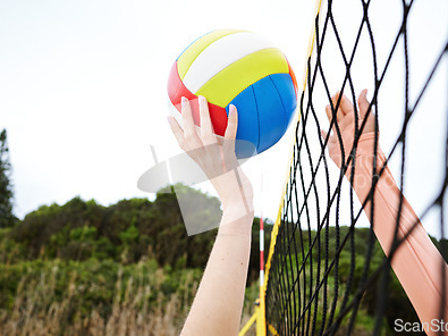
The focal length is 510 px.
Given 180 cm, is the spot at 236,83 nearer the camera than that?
yes
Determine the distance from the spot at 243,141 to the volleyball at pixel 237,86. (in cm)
approximately 8.8 cm
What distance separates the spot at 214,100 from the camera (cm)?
approximately 78.6 cm
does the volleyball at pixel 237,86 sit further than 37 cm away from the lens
yes
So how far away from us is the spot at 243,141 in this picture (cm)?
approximately 79.1 cm
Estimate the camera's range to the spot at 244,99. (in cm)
approximately 80.8 cm
